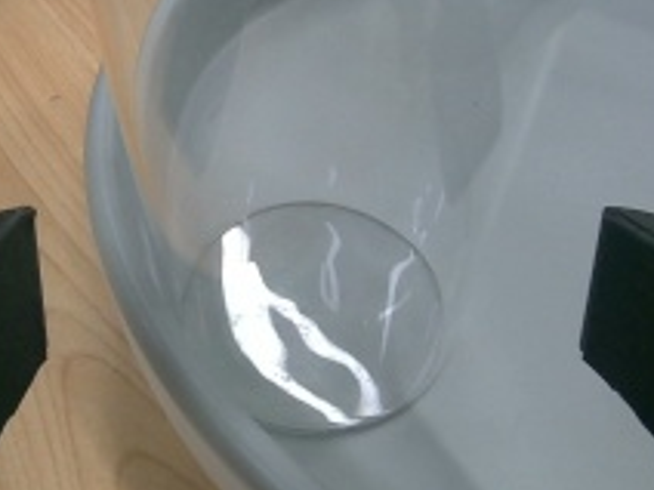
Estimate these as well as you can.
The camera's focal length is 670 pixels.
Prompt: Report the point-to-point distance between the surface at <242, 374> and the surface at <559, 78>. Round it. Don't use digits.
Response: Five inches.

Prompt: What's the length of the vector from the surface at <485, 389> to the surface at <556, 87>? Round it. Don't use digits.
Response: Four inches.

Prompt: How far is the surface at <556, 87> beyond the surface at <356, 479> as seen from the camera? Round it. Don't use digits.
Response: Three inches.

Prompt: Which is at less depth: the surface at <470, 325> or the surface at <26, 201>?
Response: The surface at <470, 325>.

